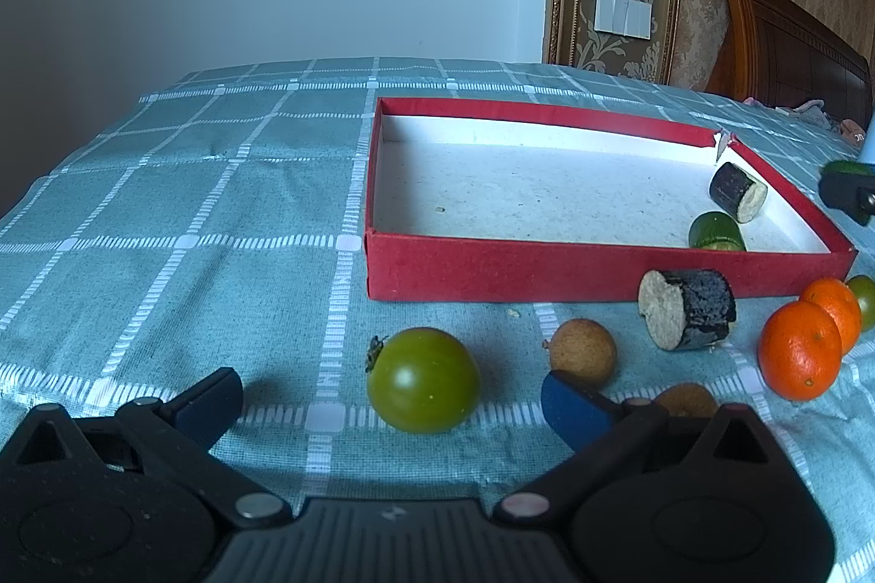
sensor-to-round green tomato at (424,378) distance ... 12.6 centimeters
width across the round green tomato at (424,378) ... 3.4 centimeters
